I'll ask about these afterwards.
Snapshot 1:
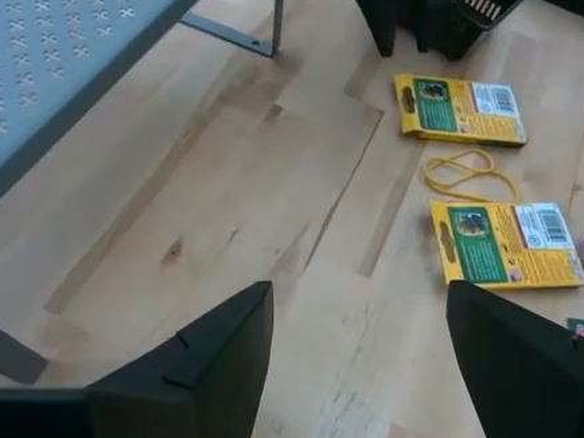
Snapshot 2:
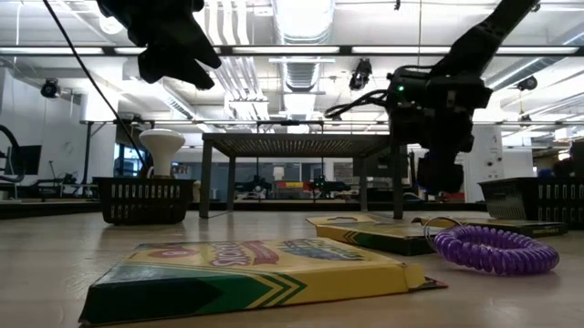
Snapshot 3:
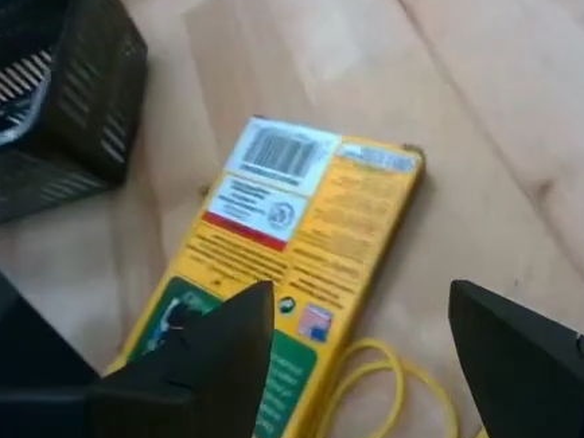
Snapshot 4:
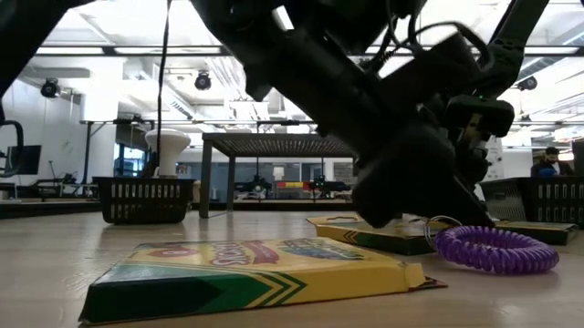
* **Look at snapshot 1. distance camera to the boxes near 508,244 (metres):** 0.32
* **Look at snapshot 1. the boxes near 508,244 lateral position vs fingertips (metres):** right by 0.13
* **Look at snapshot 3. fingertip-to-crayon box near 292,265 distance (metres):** 0.03
